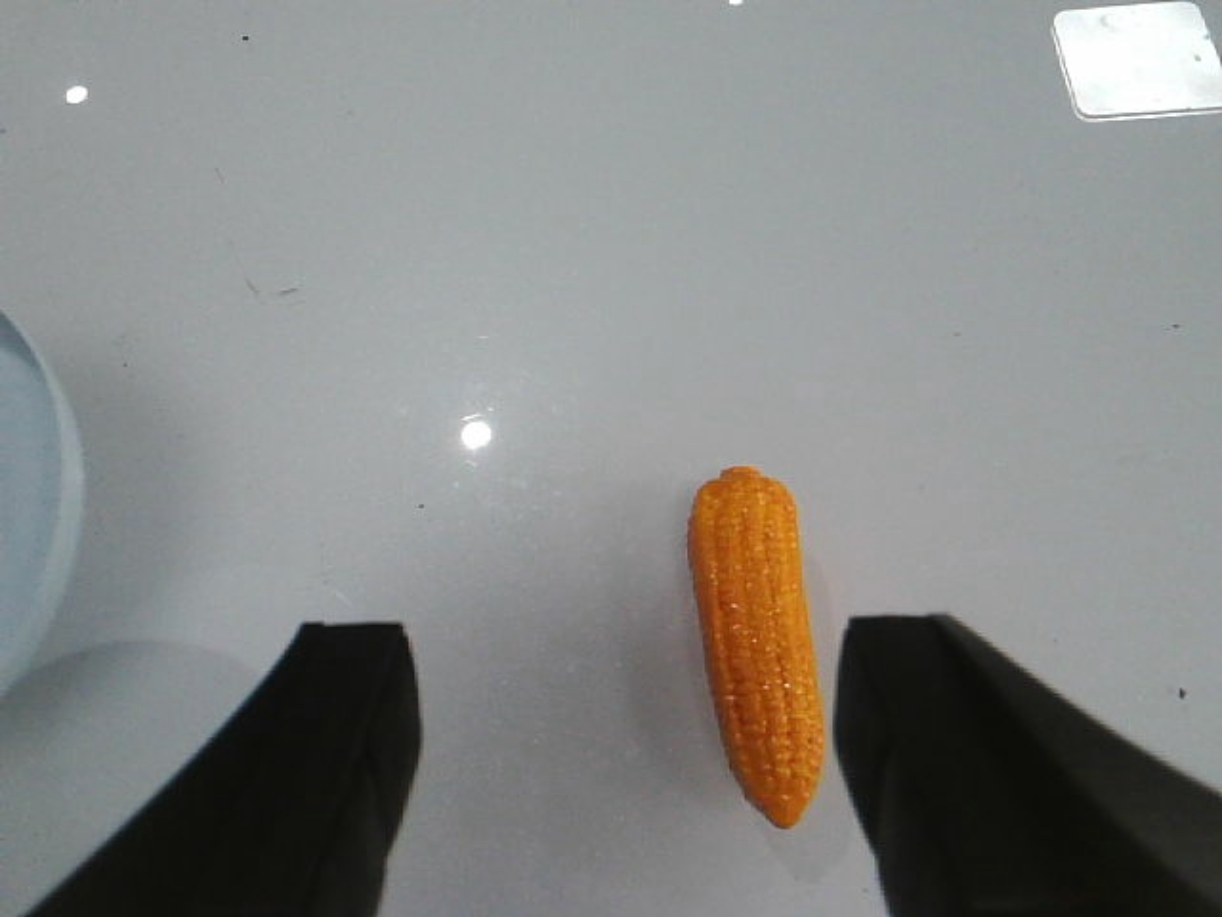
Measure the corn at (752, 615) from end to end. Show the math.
True size ≈ 13.7 cm
Edges: (734, 469), (780, 825)
Size in pixels = √((780 - 734)² + (825 - 469)²) = 359 px
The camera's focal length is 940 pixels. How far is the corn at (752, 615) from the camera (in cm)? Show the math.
Distance from the camera = focal length · true size / size in pixels = 940 · 13.7 / 359 = 35.9 cm
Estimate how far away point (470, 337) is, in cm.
49.2
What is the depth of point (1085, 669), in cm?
37.8
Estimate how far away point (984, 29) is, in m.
0.56
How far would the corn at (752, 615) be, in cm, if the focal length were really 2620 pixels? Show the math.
Distance from the camera = focal length · true size / size in pixels = 2620 · 13.7 / 359 = 100.0 cm
